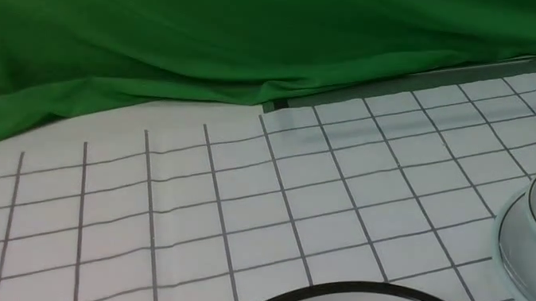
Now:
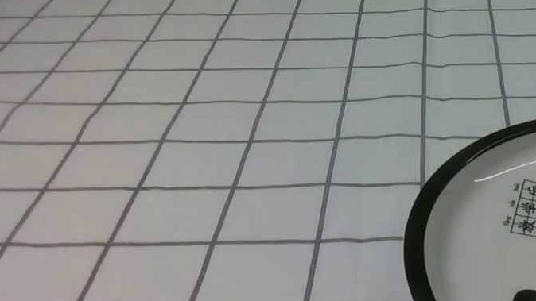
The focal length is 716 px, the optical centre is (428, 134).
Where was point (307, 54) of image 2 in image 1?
[30, 255]
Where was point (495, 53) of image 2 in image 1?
[220, 222]
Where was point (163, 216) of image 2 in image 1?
out of view
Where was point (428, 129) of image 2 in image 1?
out of view
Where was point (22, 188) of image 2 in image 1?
out of view
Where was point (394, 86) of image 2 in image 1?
[124, 279]
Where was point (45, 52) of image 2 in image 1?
out of view
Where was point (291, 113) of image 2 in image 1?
out of view
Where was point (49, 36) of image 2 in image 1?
out of view
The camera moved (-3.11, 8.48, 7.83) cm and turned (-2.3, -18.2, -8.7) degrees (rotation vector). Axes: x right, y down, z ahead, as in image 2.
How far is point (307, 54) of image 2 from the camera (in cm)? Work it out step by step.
In image 1: (30, 255)
Lens distortion: small
Corrected for the turn = (30, 255) rotated by (2.3, 18.2, 8.7) degrees = (281, 175)
Disparity in y = 175 - 54 = 121 px
Pixels from centre = 175 - 134 = 41 px
Depth = (focal length · move down - pixels from centre · move ahead) / disparity = (716 · 8.48 - 41 · 7.83) / 121 = (6071.68 - 321.03) / 121 = 5750.65 / 121 = 47.5 cm
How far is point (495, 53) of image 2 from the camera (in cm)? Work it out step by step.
In image 1: (220, 222)
Lens distortion: small
Corrected for the turn = (220, 222) rotated by (2.3, 18.2, 8.7) degrees = (444, 176)
Disparity in y = 176 - 53 = 123 px
Pixels from centre = 176 - 134 = 42 px
Depth = (focal length · move down - pixels from centre · move ahead) / disparity = (716 · 8.48 - 42 · 7.83) / 123 = (6071.68 - 328.86) / 123 = 5742.82 / 123 = 46.7 cm
